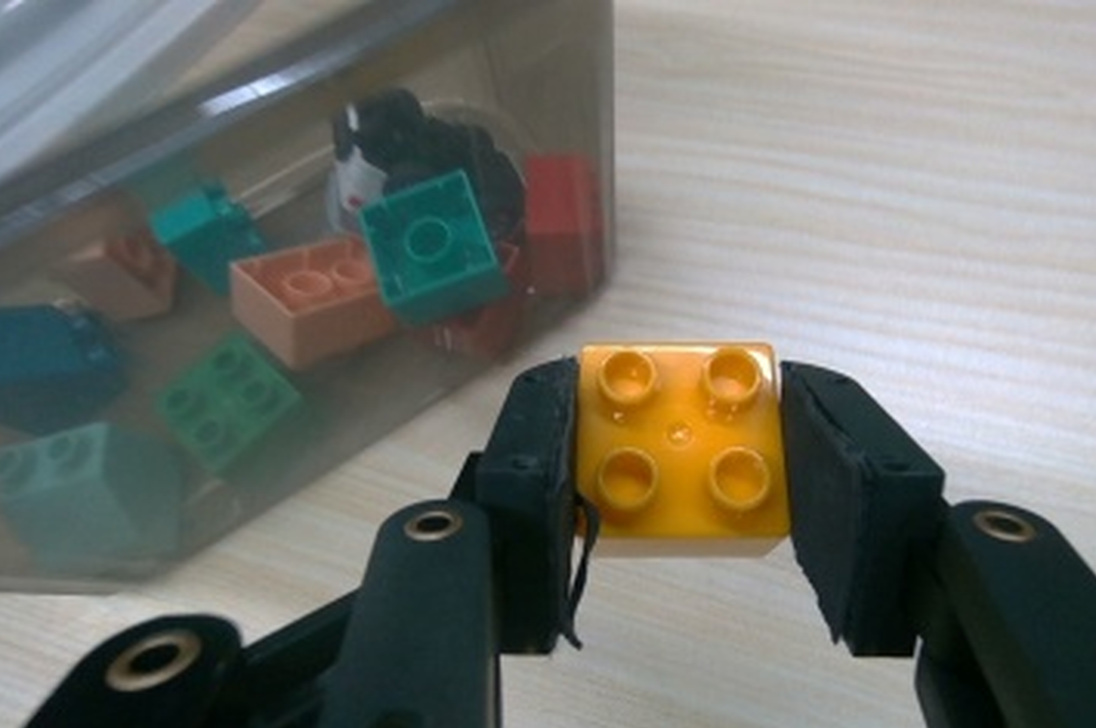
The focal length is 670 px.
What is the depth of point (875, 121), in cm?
25.3
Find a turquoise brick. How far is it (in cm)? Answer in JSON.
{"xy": [424, 232], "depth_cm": 14.9}
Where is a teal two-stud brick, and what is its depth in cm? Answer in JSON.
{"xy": [84, 482], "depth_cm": 14.5}
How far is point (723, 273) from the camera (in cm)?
22.9
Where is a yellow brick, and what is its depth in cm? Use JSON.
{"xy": [680, 430], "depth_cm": 10.6}
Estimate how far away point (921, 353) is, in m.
0.208
